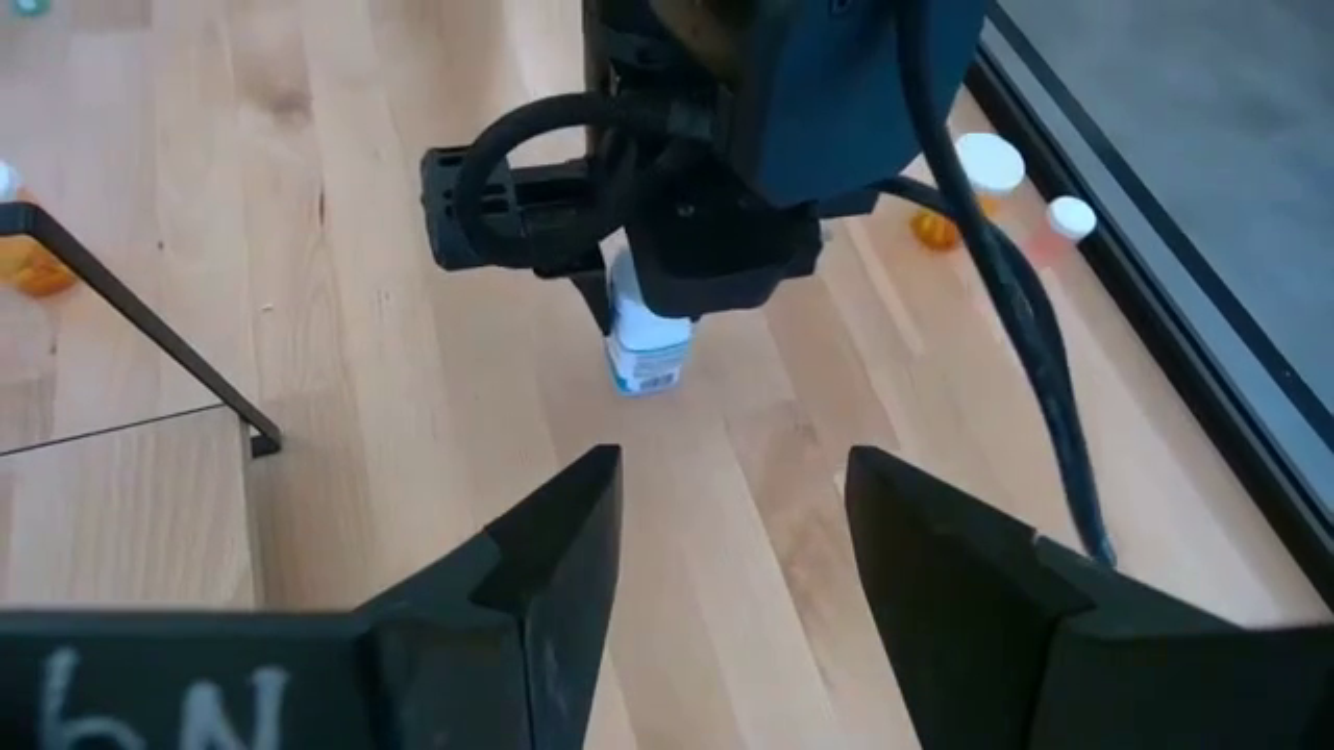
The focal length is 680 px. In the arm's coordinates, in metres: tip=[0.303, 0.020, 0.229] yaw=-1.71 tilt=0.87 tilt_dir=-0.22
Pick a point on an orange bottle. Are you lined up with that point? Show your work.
Orange bottle: pixel (34, 271)
Going straight down, the gripper lands at: (643, 660)
Offset right in the picture ≈ -0.323 m
Offset up in the picture ≈ 0.178 m
Picture right, in the arm's axes = (cos(yaw), sin(yaw)) = (cos(-1.71), sin(-1.71)) = (-0.139, -0.990)
Picture up, in the arm's axes = (-sin(yaw), cos(yaw)) = (0.990, -0.139)
Move = offset right · picture right + offset up · picture up = -0.323 · (-0.139, -0.990) + 0.178 · (0.990, -0.139) = (0.221, 0.295) m
Target = tip + move = (0.303, 0.020) + (0.221, 0.295) = (0.524, 0.315) m
Length of the move = √(0.221² + 0.295²) = 0.369 m
Lined up (within 0.02 m)? 0.369 ≥ 0.02, so no
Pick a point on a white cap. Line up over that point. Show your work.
White cap: pixel (989, 157)
Going straight down, the gripper lands at: (643, 660)
Offset right in the picture ≈ 0.201 m
Offset up in the picture ≈ 0.276 m
Picture right, in the arm's axes = (cos(yaw), sin(yaw)) = (cos(-1.71), sin(-1.71)) = (-0.139, -0.990)
Picture up, in the arm's axes = (-sin(yaw), cos(yaw)) = (0.990, -0.139)
Move = offset right · picture right + offset up · picture up = 0.201 · (-0.139, -0.990) + 0.276 · (0.990, -0.139) = (0.245, -0.237) m
Target = tip + move = (0.303, 0.020) + (0.245, -0.237) = (0.548, -0.217) m
Length of the move = √(0.245² + (-0.237)²) = 0.341 m
Lined up already (within 0.02 m)? 0.341 ≥ 0.02, so no
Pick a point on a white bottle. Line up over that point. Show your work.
White bottle: pixel (651, 340)
Going straight down, the gripper lands at: (643, 660)
Offset right in the picture ≈ -0.003 m
Offset up in the picture ≈ 0.135 m
Picture right, in the arm's axes = (cos(yaw), sin(yaw)) = (cos(-1.71), sin(-1.71)) = (-0.139, -0.990)
Picture up, in the arm's axes = (-sin(yaw), cos(yaw)) = (0.990, -0.139)
Move = offset right · picture right + offset up · picture up = -0.003 · (-0.139, -0.990) + 0.135 · (0.990, -0.139) = (0.134, -0.016) m
Target = tip + move = (0.303, 0.020) + (0.134, -0.016) = (0.437, 0.004) m
Length of the move = √(0.134² + (-0.016)²) = 0.135 m
Lined up already (within 0.02 m)? 0.135 ≥ 0.02, so no
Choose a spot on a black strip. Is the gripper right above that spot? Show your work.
Black strip: pixel (1285, 498)
Going straight down, the gripper lands at: (643, 660)
Offset right in the picture ≈ 0.367 m
Offset up in the picture ≈ 0.087 m
Picture right, in the arm's axes = (cos(yaw), sin(yaw)) = (cos(-1.71), sin(-1.71)) = (-0.139, -0.990)
Picture up, in the arm's axes = (-sin(yaw), cos(yaw)) = (0.990, -0.139)
Move = offset right · picture right + offset up · picture up = 0.367 · (-0.139, -0.990) + 0.087 · (0.990, -0.139) = (0.035, -0.375) m
Target = tip + move = (0.303, 0.020) + (0.035, -0.375) = (0.338, -0.355) m
Length of the move = √(0.035² + (-0.375)²) = 0.377 m
Lined up (within 0.02 m)? 0.377 ≥ 0.02, so no
